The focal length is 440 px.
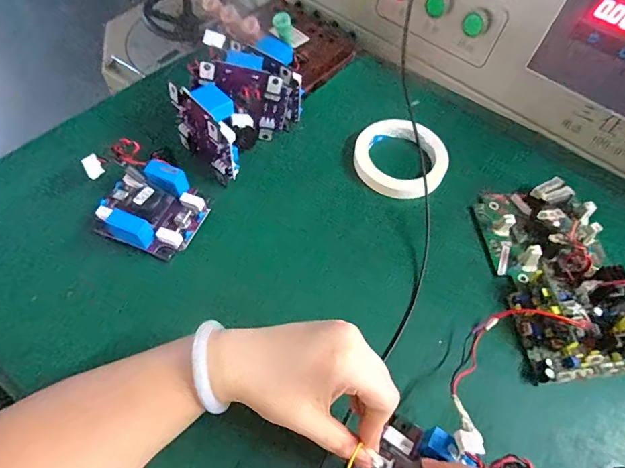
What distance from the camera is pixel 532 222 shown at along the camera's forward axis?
17.65 inches

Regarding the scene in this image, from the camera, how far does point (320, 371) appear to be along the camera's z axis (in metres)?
0.27

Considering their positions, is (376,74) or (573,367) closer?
(573,367)

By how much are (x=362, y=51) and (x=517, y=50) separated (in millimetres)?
201

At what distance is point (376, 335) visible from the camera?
0.40 meters

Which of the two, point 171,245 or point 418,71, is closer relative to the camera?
point 171,245

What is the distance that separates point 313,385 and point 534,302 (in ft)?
0.80

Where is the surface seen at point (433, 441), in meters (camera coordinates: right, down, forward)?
(0.088, 0.151, 0.316)

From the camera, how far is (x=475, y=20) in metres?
0.47

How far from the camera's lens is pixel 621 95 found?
444 millimetres

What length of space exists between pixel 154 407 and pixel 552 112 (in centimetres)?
49.7

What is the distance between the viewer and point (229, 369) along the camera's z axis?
0.923ft

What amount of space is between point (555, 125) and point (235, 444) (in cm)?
47.1

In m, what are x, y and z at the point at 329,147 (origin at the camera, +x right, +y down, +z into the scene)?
(0.020, -0.102, 0.516)

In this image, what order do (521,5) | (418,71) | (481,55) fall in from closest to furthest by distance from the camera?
(521,5)
(481,55)
(418,71)

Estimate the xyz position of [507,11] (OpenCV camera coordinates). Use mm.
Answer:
(213, -243, 473)

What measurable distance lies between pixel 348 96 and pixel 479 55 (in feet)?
0.53

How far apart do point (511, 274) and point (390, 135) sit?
201 mm

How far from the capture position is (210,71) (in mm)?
443

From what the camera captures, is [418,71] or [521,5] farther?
[418,71]

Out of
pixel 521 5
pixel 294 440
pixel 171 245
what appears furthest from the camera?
pixel 521 5

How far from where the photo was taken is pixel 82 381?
1.010 feet

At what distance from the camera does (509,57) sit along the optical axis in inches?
19.40
